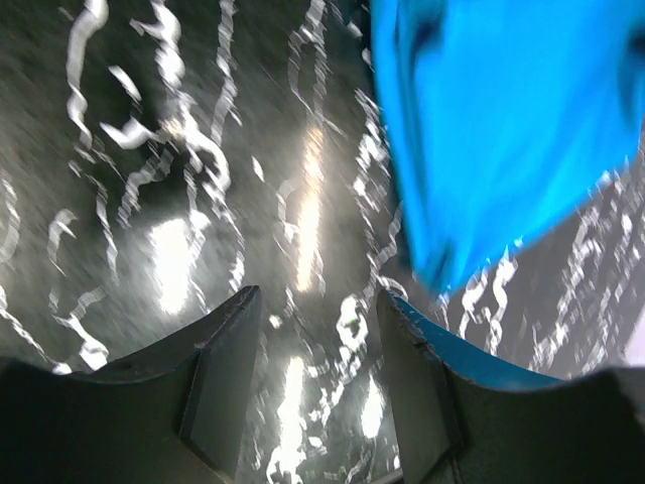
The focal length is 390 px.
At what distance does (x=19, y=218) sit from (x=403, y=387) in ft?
0.531

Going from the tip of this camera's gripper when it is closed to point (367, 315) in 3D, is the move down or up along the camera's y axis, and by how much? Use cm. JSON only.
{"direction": "down", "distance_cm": 3.1}

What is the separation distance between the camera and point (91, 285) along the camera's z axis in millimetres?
181

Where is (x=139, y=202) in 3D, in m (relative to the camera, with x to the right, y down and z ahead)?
(-0.084, -0.020, 0.179)

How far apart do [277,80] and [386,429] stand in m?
0.304

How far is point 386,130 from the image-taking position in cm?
23.4

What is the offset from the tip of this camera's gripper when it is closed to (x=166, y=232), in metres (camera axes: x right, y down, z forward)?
(-0.074, -0.026, 0.041)

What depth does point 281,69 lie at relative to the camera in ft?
0.624

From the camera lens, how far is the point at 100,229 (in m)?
0.174

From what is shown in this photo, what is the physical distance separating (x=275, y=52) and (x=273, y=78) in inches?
0.44

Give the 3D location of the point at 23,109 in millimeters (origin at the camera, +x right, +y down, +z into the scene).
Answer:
(-113, -51, 146)

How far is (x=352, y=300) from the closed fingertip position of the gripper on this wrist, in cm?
12.6

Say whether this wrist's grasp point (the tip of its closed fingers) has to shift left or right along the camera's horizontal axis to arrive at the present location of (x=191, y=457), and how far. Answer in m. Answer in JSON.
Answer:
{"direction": "left", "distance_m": 0.023}

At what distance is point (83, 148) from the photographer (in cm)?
16.0

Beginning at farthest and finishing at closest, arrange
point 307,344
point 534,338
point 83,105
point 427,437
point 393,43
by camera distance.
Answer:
point 534,338, point 307,344, point 393,43, point 83,105, point 427,437

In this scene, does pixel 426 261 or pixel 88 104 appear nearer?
pixel 88 104

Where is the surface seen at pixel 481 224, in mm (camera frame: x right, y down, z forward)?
(110, -15, 275)

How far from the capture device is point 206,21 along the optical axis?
0.167m

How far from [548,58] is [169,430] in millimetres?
296

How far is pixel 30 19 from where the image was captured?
13.9 centimetres

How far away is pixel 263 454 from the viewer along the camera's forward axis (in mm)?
281

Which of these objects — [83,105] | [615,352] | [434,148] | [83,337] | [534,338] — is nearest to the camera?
[83,105]

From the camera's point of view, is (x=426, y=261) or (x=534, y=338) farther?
(x=534, y=338)

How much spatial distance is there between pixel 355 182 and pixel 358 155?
16 mm

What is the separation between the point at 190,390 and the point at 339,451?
0.971 feet

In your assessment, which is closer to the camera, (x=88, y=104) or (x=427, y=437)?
(x=427, y=437)

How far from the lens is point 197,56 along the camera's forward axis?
0.170 metres
